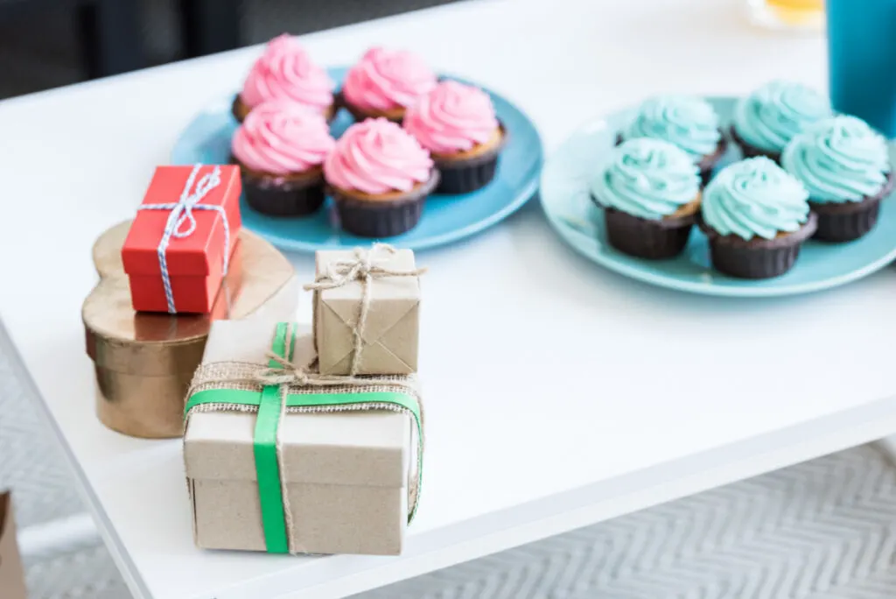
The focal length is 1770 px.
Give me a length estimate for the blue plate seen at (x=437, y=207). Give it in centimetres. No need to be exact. approximately 27 centimetres
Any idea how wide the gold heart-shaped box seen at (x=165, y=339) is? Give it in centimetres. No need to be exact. approximately 14 centimetres
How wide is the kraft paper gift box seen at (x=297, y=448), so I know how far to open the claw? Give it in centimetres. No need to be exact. approximately 14 centimetres
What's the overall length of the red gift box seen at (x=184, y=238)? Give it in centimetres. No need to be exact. approximately 9 centimetres
